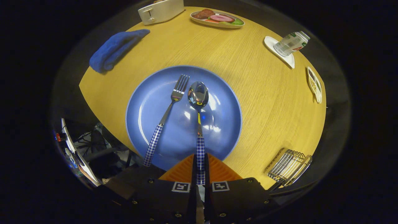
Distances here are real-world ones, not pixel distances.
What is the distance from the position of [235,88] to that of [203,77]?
0.232 feet

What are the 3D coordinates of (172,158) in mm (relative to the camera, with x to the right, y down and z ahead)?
(-53, 92, 173)

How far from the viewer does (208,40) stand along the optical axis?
18.8cm

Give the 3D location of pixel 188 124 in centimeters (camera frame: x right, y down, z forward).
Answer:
(-2.3, 1.6, 17.9)

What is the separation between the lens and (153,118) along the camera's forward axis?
17.6 cm

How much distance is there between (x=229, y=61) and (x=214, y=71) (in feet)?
0.164

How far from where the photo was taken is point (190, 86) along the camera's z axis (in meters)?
0.166

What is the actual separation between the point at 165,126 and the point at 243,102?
0.159 meters

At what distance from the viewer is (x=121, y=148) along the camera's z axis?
461mm

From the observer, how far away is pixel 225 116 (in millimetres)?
178

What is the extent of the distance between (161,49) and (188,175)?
0.284 m

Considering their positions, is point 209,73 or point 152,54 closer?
point 209,73

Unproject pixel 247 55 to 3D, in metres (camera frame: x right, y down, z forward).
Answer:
(0.117, -0.177, 0.192)

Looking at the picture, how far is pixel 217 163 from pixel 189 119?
9.9 centimetres

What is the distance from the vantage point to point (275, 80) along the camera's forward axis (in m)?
0.195

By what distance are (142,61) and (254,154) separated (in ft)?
1.189

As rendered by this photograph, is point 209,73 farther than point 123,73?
No

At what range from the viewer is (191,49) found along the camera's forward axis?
187mm

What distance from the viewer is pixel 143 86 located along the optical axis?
0.153m

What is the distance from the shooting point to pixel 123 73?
0.181 m
